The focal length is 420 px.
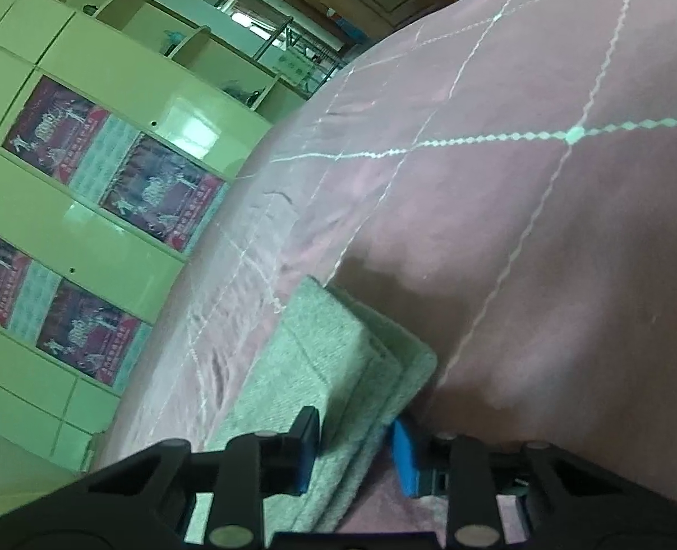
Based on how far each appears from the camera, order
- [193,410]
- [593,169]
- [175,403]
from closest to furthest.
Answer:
[593,169] < [193,410] < [175,403]

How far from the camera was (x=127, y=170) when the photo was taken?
5.521ft

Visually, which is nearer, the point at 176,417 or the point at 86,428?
the point at 176,417

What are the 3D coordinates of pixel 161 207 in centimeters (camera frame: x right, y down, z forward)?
(-80.0, -32.0, 176.6)

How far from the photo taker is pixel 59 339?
166.2 cm

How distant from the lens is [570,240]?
0.406 feet

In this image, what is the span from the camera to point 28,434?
1.630 metres

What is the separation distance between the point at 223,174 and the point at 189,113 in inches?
13.33

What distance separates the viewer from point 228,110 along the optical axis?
1.797m

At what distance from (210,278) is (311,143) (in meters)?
0.240

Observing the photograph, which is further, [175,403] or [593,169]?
[175,403]

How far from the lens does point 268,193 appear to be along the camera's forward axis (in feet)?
1.700

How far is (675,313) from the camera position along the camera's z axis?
0.267 feet

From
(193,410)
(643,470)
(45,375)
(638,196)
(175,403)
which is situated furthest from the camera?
(45,375)

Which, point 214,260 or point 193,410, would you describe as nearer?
point 193,410

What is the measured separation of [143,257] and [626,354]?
1942 millimetres

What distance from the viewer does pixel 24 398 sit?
1612 millimetres

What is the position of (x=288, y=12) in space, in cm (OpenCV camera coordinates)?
(-71.7, -364.7, 493.6)

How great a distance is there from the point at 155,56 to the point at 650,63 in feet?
6.633

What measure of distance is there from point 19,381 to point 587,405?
7.514 feet

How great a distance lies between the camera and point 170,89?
5.526 feet

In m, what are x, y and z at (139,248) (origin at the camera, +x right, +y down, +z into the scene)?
(-0.905, -0.137, 1.759)

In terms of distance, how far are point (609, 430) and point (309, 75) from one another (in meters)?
3.656
